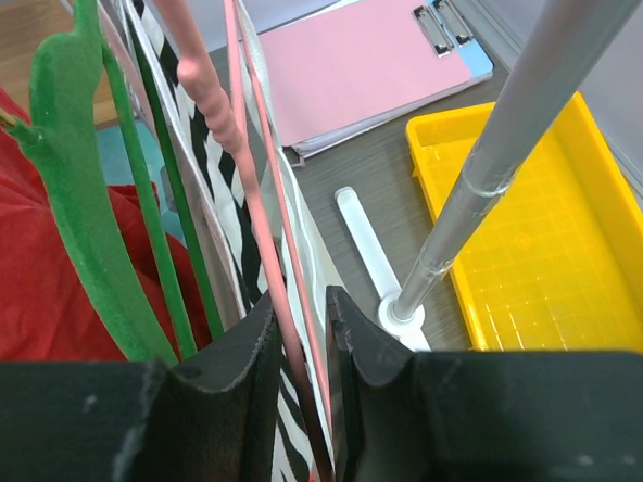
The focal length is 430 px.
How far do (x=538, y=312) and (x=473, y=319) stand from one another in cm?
11.9

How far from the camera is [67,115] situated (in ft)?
0.342

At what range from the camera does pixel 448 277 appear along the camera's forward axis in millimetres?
565

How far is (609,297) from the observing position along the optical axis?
54.4 cm

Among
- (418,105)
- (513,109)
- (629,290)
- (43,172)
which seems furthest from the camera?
(418,105)

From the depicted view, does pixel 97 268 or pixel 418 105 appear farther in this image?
pixel 418 105

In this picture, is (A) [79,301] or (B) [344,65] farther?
(B) [344,65]

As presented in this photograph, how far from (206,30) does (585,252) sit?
659 mm

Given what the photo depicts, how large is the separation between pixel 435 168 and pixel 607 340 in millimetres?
311

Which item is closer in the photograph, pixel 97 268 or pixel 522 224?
pixel 97 268

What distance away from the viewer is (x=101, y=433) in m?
0.030

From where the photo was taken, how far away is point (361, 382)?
0.223 ft

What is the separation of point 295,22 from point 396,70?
7.61 inches

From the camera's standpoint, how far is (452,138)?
624 mm

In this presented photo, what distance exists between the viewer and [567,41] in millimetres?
108

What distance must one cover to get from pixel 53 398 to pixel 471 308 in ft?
1.641

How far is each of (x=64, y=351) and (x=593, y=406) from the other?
0.218 metres

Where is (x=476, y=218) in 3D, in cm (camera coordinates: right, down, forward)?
(7.6, -1.1, 21.0)

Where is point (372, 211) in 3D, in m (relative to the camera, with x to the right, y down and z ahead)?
(0.071, -0.042, 0.602)

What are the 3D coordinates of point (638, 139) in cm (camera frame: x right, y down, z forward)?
(47.0, -15.1, 63.1)

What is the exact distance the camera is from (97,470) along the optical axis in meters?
0.029

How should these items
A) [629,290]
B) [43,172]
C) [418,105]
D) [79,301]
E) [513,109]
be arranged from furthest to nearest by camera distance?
1. [418,105]
2. [629,290]
3. [79,301]
4. [513,109]
5. [43,172]

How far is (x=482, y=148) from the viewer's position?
0.539ft
